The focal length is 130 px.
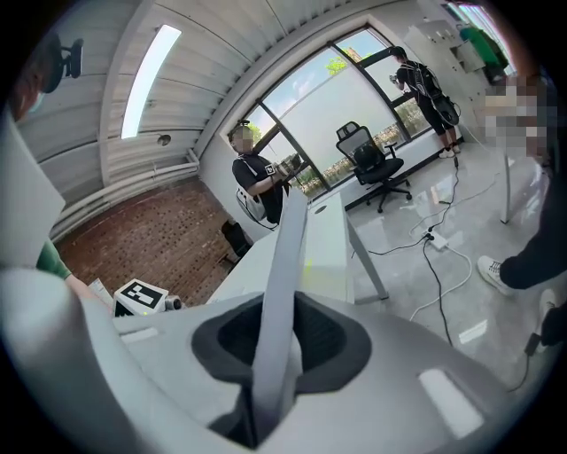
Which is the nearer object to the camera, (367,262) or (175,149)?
(367,262)

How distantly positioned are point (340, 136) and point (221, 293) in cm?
213.9

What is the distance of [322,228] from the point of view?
378mm

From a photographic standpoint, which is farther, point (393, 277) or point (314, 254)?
point (393, 277)

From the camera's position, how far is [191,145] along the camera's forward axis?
2195 mm

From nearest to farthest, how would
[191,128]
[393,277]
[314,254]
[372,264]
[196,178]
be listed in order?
[314,254] → [372,264] → [393,277] → [191,128] → [196,178]

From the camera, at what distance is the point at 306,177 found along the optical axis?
2.37m

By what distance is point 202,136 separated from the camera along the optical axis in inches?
83.61

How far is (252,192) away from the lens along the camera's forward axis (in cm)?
92.7

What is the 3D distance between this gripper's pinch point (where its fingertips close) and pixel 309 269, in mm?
163

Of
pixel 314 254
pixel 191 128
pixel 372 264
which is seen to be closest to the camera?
pixel 314 254

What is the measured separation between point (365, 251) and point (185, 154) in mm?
3441

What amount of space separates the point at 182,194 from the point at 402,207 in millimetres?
3534

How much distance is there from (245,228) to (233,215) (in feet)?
1.38

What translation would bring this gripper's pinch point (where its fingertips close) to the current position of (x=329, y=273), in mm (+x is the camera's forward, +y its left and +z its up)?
(102, -81, -25)

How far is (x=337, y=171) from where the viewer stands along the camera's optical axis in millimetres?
2169

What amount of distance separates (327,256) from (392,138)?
2.61 metres

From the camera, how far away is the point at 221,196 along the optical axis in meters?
2.81

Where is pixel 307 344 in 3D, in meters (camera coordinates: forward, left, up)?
(0.076, -0.016, -0.083)

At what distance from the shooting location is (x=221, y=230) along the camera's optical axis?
7.764 ft

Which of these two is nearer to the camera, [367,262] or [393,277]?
[367,262]

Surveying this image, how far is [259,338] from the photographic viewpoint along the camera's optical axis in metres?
0.08

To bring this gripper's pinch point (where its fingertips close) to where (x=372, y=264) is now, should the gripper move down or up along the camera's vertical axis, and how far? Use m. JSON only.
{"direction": "down", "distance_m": 0.134}

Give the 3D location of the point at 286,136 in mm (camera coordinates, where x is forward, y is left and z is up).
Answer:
(2093, -36, 1603)

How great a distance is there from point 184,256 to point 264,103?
9.922 feet

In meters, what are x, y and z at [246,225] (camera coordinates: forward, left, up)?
(2.987, 0.865, 0.026)

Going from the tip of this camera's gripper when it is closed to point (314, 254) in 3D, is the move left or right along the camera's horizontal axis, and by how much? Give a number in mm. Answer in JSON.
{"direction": "right", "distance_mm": 75}
